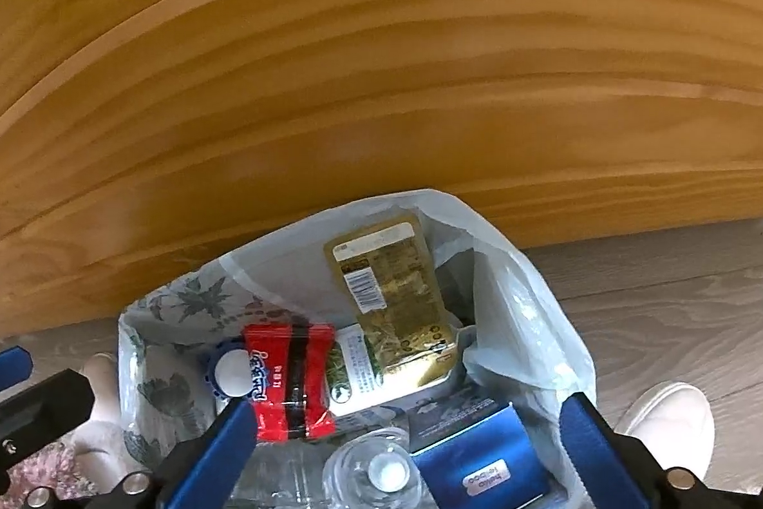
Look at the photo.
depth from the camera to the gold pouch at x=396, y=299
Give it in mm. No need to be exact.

around 254 mm

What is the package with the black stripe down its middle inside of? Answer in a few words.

An open plastic bag

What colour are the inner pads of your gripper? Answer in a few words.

Dark blue

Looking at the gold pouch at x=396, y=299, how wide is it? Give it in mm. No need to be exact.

around 57 mm

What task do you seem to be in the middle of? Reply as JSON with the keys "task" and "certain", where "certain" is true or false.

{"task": "putting items into or taking items out of an open bag", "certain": false}

